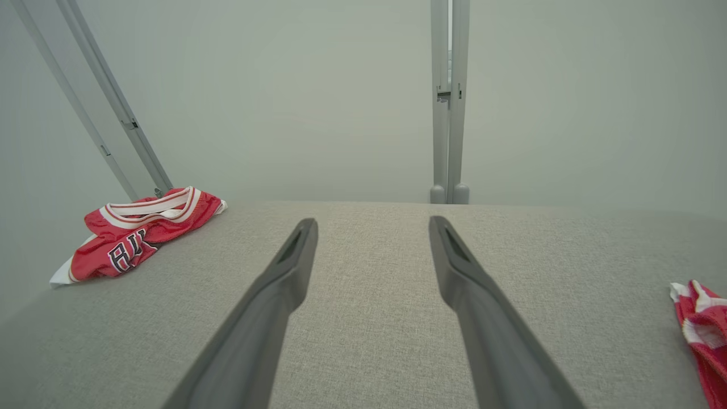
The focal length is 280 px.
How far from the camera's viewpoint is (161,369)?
0.881 feet

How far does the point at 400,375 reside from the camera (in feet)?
0.765

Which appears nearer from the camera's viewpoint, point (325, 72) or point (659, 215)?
point (659, 215)

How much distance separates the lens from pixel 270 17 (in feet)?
2.059

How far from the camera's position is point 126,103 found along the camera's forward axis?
849 mm

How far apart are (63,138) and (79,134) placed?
0.043 metres

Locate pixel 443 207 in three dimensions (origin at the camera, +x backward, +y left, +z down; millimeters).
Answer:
(-453, -132, 6)

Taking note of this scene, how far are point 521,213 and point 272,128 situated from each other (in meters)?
0.642

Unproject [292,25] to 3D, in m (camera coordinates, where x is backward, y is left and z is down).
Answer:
(-0.624, 0.158, -0.403)

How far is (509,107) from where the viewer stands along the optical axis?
601 mm

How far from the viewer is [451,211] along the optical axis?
43.8 centimetres

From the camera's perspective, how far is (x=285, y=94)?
71.2cm

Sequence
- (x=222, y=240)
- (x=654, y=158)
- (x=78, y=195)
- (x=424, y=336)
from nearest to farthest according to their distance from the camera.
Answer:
(x=424, y=336), (x=222, y=240), (x=654, y=158), (x=78, y=195)

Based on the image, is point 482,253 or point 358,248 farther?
point 358,248

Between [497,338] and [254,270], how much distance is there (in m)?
0.352

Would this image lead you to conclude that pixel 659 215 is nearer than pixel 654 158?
Yes

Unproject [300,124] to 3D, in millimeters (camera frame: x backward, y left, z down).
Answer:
(-743, 166, -211)

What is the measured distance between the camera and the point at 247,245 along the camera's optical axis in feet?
1.355

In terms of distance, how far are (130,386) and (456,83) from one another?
707 mm

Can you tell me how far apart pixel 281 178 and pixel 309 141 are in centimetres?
16.5

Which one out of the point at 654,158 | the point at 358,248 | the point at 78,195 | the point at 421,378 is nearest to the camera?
the point at 421,378

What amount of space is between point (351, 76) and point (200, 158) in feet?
1.893

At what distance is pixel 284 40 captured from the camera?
2.111ft
